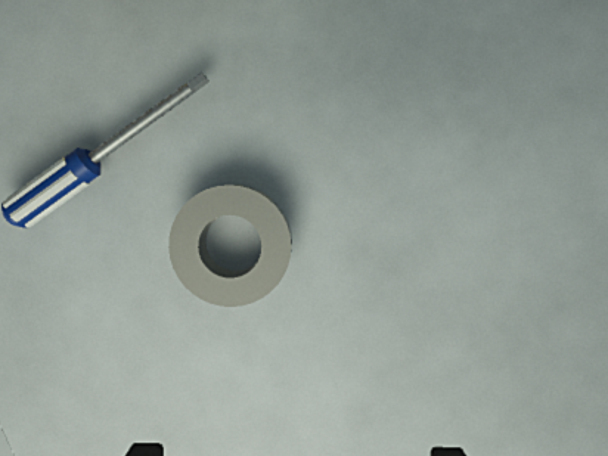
<question>At what distance from the camera does the screwdriver at (83, 166) appear, in mm? Number only.</question>
<answer>224</answer>
<question>Find the distance between the point at (312, 205) and the camera. Give it in mm. Number only.</question>
<answer>244</answer>
<question>Has the point at (532, 382) got more than 410 mm of space between it and the camera? True or false?</question>
<answer>false</answer>
<question>How much distance separates the camera from the point at (396, 390), in mm? Number only.</question>
<answer>255</answer>
<question>Less than 500 mm between the lens and the point at (357, 350)? True or false?</question>
<answer>true</answer>
<question>Is the point at (74, 127) less than 130 mm out from the lens? True or false?</question>
<answer>false</answer>
